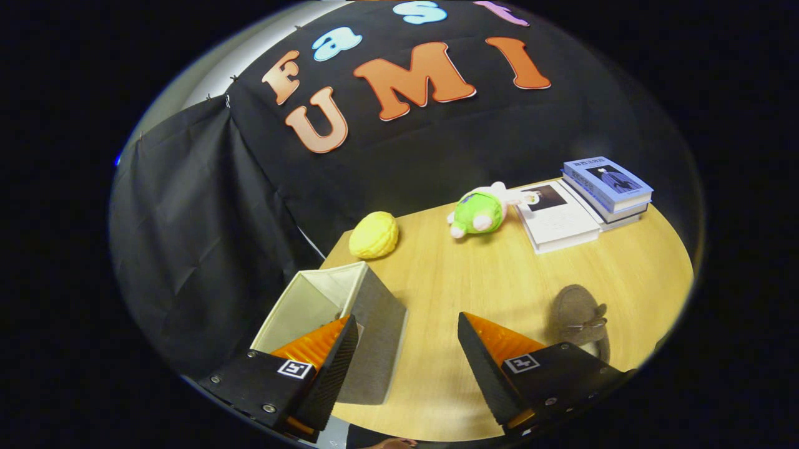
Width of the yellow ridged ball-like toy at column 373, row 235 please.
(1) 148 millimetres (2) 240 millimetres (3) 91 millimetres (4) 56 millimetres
(1)
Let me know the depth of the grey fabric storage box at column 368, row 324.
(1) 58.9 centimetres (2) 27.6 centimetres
(2)
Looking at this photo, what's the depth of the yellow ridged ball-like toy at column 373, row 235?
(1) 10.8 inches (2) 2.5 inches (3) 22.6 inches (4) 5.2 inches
(3)
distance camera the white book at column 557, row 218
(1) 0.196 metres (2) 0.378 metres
(2)
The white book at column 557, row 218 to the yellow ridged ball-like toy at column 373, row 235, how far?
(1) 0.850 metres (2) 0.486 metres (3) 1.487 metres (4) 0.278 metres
(2)
